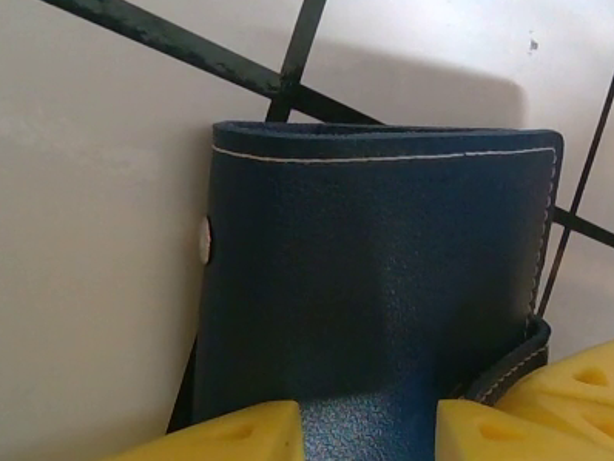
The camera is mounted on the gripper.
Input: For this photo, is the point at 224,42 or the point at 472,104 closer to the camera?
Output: The point at 224,42.
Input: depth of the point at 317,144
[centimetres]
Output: ~7.9 cm.
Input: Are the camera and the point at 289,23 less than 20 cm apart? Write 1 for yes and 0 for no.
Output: 1
